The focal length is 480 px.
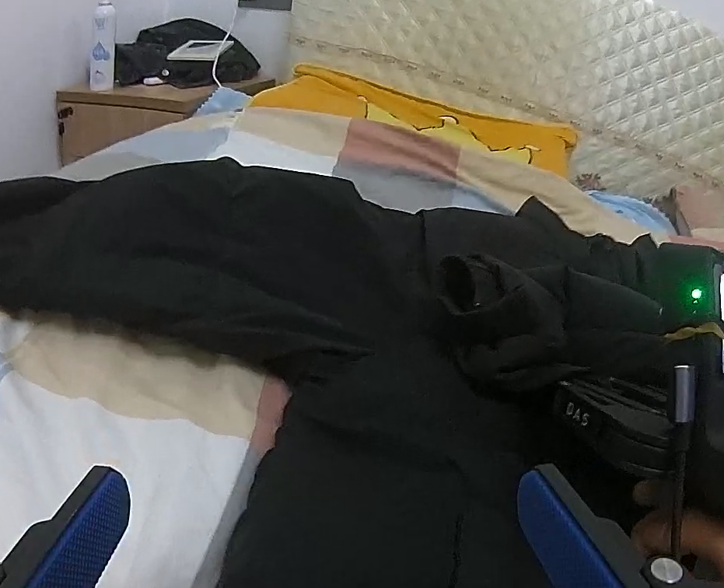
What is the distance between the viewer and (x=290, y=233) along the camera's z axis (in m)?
0.364

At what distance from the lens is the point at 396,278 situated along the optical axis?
375mm

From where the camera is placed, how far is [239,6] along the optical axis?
3.790ft

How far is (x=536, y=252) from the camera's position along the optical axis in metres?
0.465

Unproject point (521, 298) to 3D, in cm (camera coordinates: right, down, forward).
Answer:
(9.9, 0.2, 28.5)

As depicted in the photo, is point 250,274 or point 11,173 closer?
point 250,274

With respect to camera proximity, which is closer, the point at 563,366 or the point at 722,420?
the point at 722,420

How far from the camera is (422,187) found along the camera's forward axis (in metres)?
0.684

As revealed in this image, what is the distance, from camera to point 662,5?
2.589ft

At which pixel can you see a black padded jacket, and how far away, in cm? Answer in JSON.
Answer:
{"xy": [379, 488], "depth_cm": 21.6}

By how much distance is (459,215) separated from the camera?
483mm

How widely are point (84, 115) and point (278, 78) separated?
53.9cm

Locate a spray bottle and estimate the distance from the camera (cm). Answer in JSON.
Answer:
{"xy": [103, 49], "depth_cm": 87.1}

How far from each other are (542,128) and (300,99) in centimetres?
49.6

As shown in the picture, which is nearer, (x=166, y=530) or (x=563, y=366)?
(x=166, y=530)

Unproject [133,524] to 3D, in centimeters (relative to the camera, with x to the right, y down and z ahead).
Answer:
(-11.4, 11.5, 20.0)

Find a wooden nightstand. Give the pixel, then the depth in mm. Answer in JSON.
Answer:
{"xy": [122, 113], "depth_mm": 914}

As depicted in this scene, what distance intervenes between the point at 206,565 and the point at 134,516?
4.8cm

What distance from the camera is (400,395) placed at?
0.902 feet

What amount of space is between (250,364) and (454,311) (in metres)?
0.136

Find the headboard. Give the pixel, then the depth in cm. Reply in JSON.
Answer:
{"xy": [603, 76], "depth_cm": 90.1}
